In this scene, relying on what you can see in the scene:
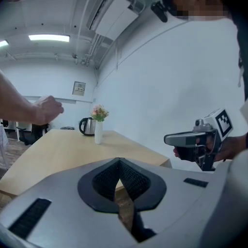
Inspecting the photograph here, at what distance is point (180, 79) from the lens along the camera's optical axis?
1.551 ft

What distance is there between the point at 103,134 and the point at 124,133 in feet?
0.972

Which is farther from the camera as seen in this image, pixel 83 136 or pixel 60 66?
pixel 60 66

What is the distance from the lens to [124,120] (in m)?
1.080

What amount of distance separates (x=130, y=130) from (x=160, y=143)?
0.433 metres

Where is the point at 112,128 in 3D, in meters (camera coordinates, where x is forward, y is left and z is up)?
(1.375, 0.215, -0.079)

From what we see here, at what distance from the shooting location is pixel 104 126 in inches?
66.60

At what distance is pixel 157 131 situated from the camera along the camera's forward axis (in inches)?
25.74

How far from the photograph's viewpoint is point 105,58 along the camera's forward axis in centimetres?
196.8

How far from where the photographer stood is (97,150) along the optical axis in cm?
51.9

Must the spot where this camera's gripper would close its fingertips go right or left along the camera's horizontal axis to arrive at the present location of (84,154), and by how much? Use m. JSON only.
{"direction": "left", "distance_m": 0.259}

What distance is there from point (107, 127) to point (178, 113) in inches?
51.61

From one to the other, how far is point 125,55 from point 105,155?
1.694 metres

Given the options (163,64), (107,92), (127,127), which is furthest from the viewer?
(107,92)

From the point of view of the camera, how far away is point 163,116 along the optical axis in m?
0.610

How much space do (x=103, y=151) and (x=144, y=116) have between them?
54.7 cm

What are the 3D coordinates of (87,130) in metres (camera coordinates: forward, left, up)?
(0.799, 0.430, -0.078)

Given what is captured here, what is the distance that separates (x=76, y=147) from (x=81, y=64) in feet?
11.128

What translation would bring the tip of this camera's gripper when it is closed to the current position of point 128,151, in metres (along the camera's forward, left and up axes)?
(0.466, -0.041, -0.174)

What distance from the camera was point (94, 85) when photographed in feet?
8.820

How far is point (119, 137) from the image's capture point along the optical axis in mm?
957

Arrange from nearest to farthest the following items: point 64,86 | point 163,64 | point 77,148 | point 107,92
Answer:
1. point 77,148
2. point 163,64
3. point 107,92
4. point 64,86

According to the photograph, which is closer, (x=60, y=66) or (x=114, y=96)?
(x=114, y=96)

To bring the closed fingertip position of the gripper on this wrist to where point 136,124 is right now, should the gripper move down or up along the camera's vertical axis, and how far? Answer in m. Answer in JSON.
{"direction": "up", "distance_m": 0.050}

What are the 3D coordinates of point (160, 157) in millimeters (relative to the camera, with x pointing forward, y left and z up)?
(536, -293, -265)

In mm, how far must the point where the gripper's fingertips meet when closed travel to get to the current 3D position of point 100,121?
558

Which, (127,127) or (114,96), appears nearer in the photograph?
(127,127)
